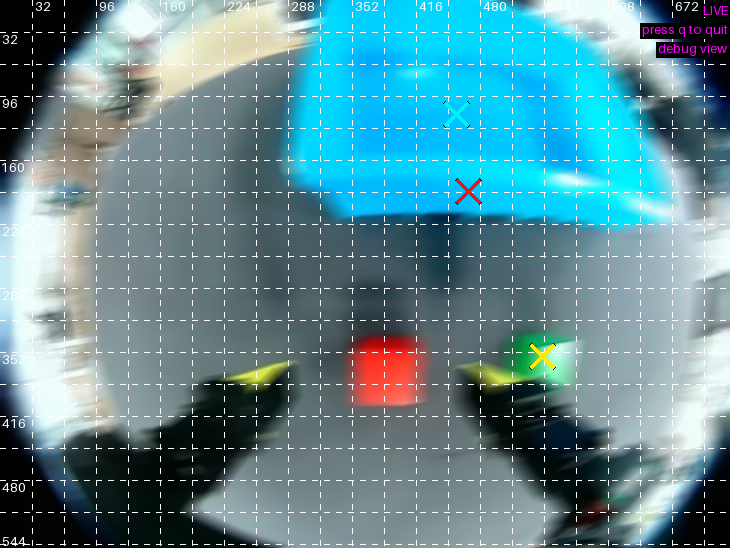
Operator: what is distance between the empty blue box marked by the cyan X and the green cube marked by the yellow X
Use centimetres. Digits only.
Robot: 15.7
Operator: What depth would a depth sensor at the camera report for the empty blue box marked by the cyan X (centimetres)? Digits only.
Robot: 12.7
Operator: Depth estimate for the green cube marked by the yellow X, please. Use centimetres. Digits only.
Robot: 10.0
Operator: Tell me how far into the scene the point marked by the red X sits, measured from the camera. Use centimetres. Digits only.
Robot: 8.5
